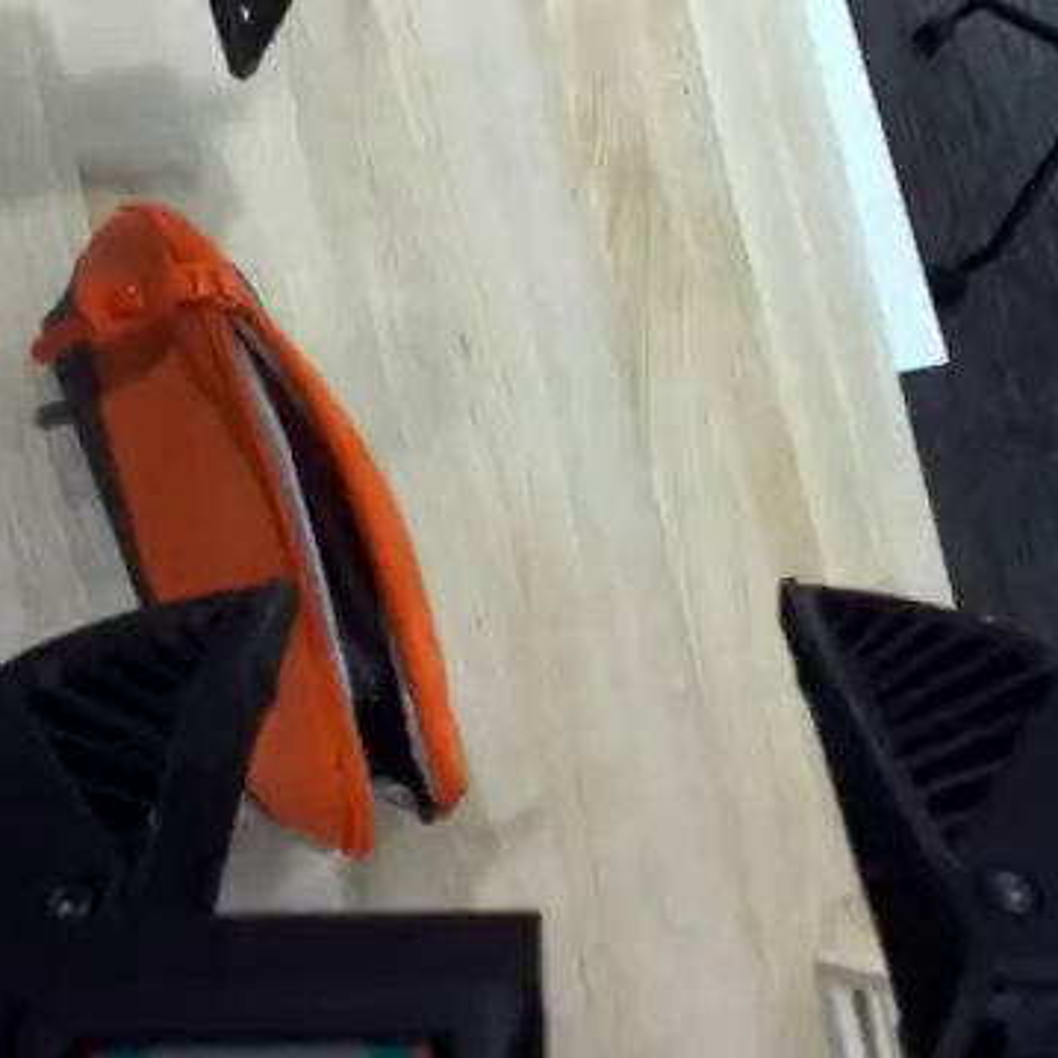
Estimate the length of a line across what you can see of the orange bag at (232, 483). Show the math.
Real size ≈ 22.8 cm
Opposite edges: (92, 236), (415, 808)
Size in pixels = sqrt((415 - 92)^2 + (808 - 236)^2) = 657 px
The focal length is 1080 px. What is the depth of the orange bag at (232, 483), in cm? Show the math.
Depth = focal length * real size / size in pixels = 1080 * 22.8 / 657 = 37.5 cm
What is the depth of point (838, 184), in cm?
61.1
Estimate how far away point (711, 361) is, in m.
0.545
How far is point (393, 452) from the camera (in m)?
0.456
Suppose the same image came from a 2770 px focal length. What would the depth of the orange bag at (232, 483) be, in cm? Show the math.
Depth = focal length * real size / size in pixels = 2770 * 22.8 / 657 = 96.1 cm
